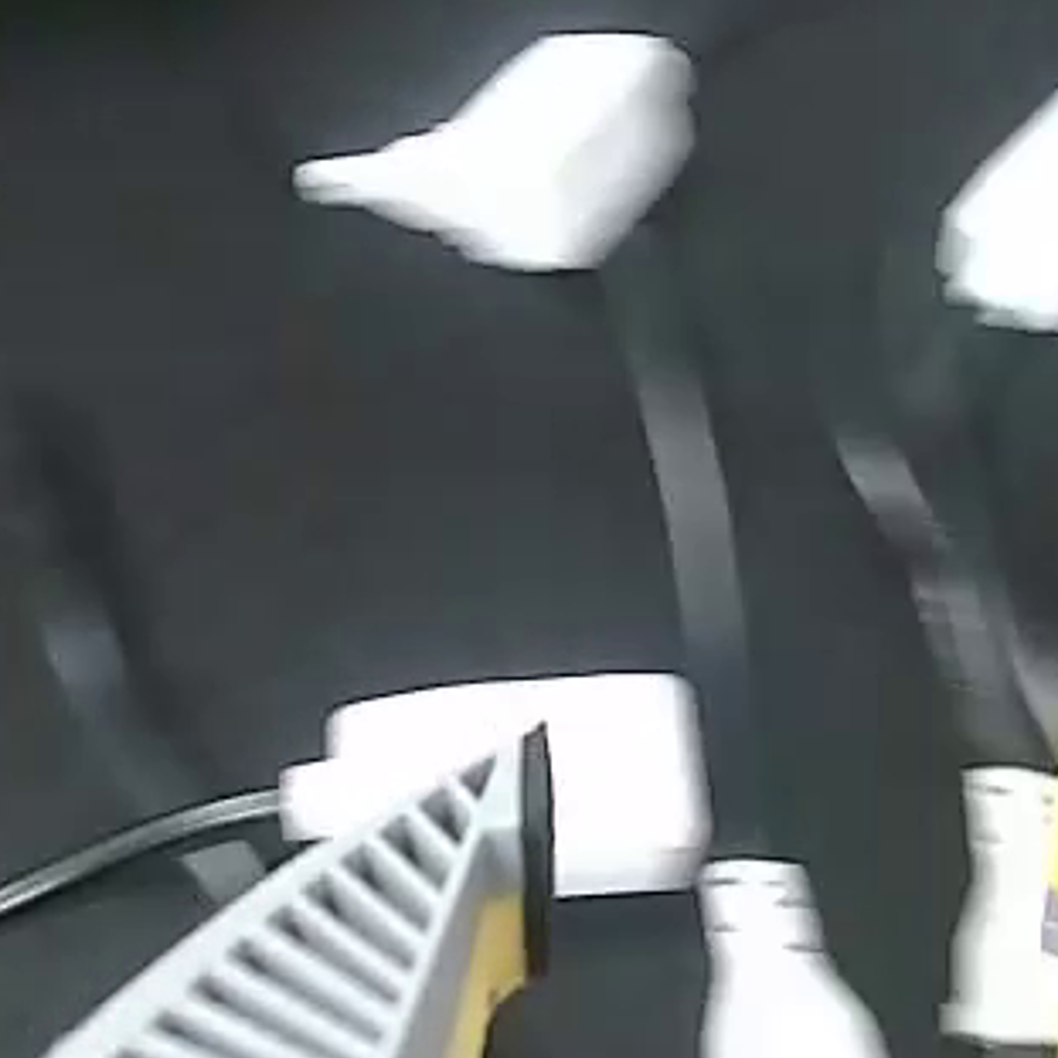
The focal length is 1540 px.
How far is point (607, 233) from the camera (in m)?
0.30
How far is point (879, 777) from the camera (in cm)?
24.6
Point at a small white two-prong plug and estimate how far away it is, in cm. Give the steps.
Position in the image: (790, 1049)
Edge pixels: (703, 1048), (887, 1050)
Size in pixels = √((887 − 703)² + (1050 − 1048)²) = 184 px
Physical size ≈ 2.7 cm
Depth = focal length × physical size ÷ size in pixels = 1540 × 2.7 ÷ 184 = 22.6 cm
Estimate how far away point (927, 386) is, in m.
0.28
